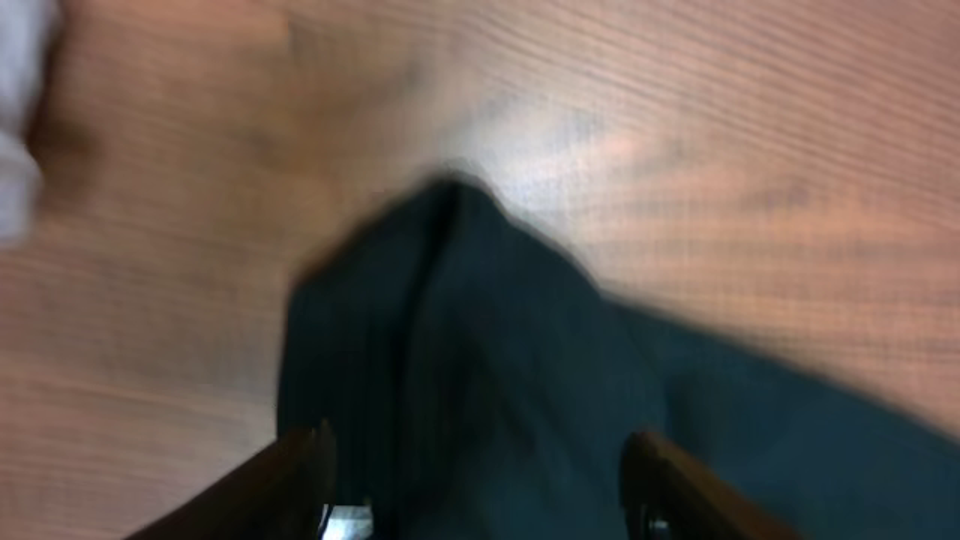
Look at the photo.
Q: Under 5.3 inches from my fingertips to the dark fabric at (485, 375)? Write 1 for yes and 0 for no.
A: 1
